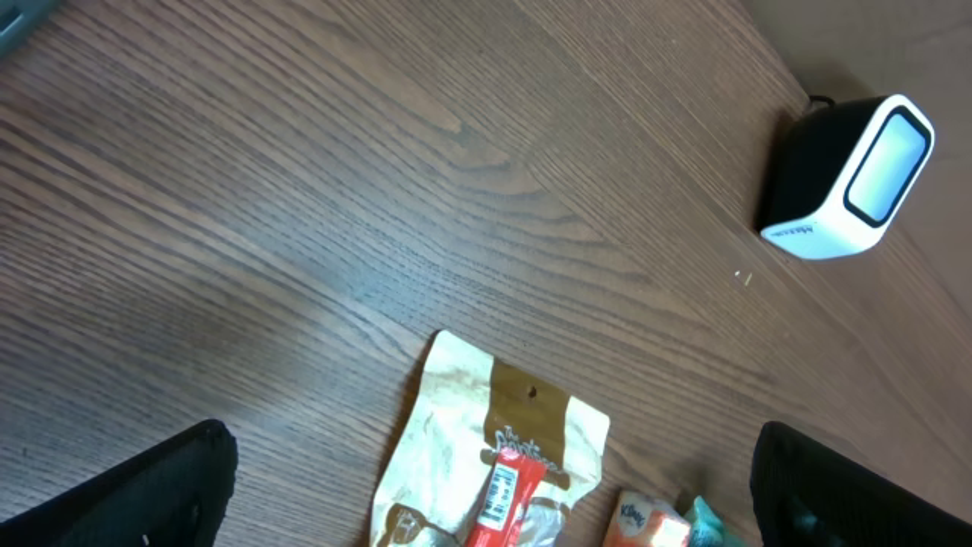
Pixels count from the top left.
Counting only the direction the gripper points, the beige snack bag at pixel (x=488, y=409) is ahead of the jaw tips by fifteen centimetres.
